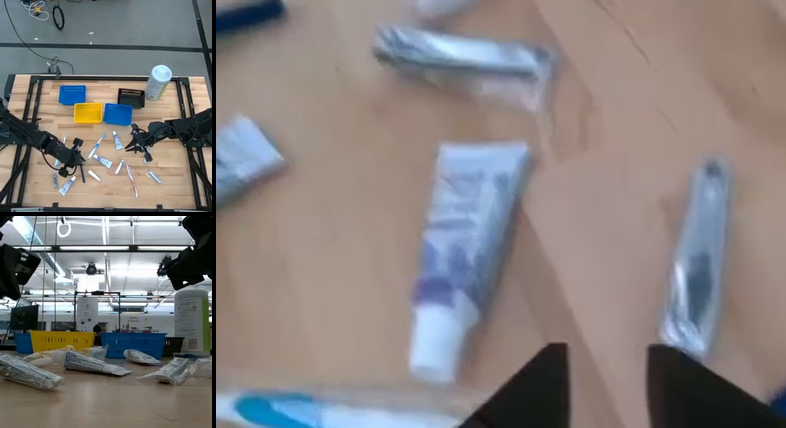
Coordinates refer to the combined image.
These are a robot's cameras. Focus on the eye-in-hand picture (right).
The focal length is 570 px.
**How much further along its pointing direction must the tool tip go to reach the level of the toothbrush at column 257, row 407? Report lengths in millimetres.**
66 mm

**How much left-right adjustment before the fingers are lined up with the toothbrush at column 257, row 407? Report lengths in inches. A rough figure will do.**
Left 4 in

